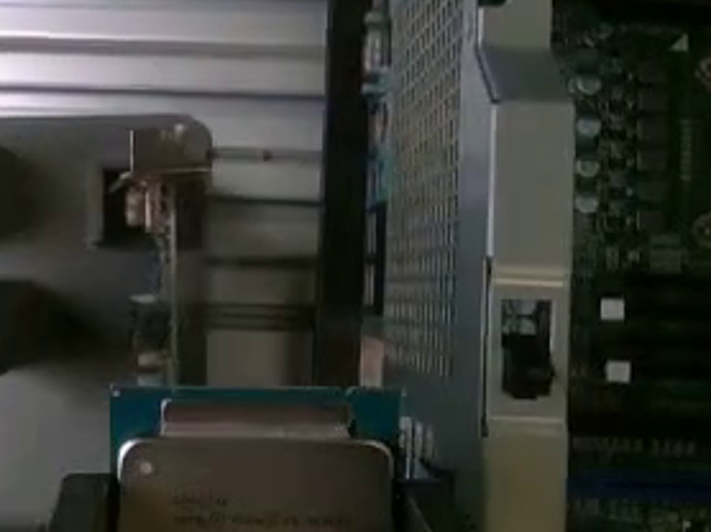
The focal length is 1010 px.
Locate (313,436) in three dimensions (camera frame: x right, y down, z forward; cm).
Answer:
(-0.7, 2.5, 15.0)

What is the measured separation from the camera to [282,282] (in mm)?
373

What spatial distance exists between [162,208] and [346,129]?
94mm

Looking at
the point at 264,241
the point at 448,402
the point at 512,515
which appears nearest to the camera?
the point at 512,515

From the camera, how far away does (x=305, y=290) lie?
0.375 metres

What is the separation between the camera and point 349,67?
358 millimetres

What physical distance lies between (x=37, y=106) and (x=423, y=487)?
0.261 meters

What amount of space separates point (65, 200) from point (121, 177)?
0.045 m

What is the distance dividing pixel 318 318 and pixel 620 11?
15.3cm

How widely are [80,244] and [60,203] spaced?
17 mm

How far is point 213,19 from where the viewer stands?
1.223ft

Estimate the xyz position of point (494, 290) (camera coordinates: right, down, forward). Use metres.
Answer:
(0.027, 0.005, 0.210)

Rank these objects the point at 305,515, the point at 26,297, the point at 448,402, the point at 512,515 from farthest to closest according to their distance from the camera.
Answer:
the point at 26,297 > the point at 448,402 > the point at 512,515 > the point at 305,515

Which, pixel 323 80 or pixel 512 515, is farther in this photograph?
pixel 323 80

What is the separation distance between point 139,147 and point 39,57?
0.144 meters

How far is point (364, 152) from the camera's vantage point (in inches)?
14.16

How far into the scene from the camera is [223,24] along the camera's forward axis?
0.373 metres

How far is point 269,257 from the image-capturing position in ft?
1.224

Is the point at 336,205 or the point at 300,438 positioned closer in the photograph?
the point at 300,438

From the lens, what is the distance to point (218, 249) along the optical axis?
0.370m

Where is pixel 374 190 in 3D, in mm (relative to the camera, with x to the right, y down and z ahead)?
(5, -26, 344)

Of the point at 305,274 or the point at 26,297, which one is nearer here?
the point at 26,297

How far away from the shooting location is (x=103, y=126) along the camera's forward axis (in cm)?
35.9
